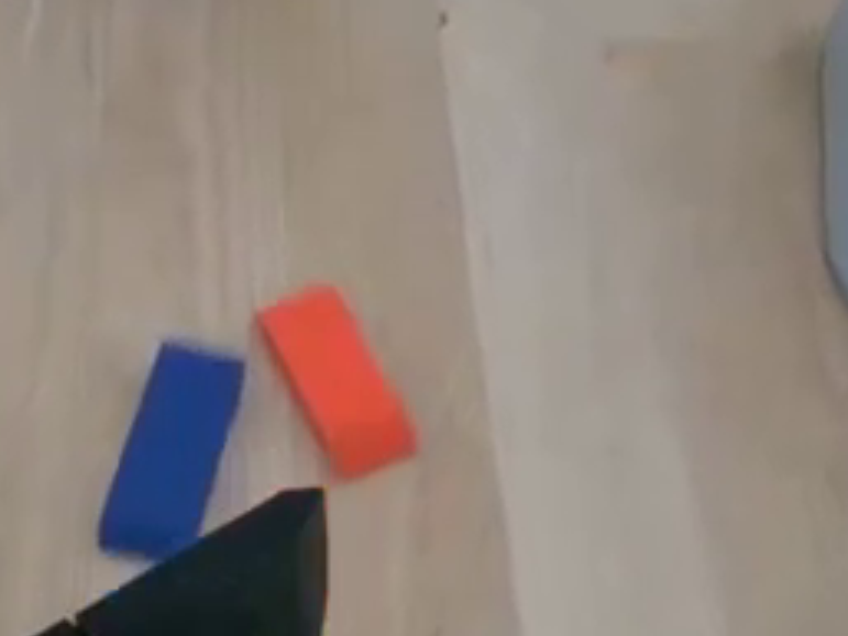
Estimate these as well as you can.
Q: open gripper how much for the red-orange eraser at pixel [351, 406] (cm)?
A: approximately 1.9 cm
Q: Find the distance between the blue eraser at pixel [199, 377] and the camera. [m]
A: approximately 0.244 m
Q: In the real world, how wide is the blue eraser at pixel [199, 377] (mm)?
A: approximately 20 mm
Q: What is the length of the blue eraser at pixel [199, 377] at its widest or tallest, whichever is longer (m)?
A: approximately 0.048 m
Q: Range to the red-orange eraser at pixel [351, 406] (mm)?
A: approximately 245 mm
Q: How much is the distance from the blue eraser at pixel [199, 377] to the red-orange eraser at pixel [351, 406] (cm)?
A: approximately 3.5 cm
